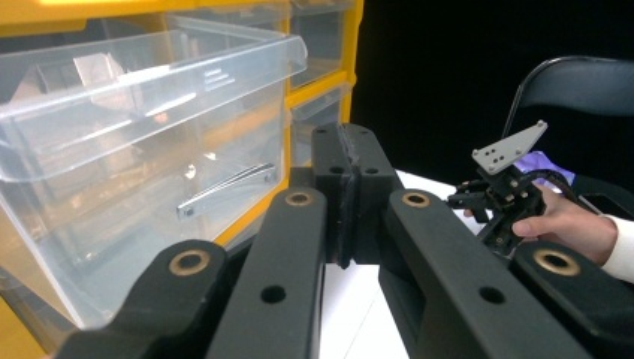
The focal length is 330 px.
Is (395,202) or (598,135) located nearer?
(395,202)

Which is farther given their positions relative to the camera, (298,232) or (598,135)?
(598,135)

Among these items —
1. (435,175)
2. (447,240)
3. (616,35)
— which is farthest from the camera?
(435,175)

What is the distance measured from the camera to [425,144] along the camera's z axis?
1.245 meters

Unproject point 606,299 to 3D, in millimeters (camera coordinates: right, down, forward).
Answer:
(48, 20, 53)

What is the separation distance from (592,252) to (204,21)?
0.443 meters

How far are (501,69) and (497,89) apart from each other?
0.060 meters

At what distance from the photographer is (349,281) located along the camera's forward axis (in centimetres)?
39.6

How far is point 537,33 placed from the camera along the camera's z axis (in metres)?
0.940

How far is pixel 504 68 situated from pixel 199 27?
1.101 metres

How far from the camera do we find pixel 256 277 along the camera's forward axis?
0.057 m

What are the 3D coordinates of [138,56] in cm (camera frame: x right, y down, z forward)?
(-9.5, -6.6, 17.1)

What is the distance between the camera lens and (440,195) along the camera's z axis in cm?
55.4

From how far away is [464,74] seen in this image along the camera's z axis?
3.537 feet

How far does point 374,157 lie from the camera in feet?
0.326

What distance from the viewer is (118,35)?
0.535 feet

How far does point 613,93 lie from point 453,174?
509 millimetres

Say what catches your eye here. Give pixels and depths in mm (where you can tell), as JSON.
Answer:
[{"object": "clear drawer", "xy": [150, 112]}, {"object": "dark chair", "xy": [568, 74], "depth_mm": 903}]
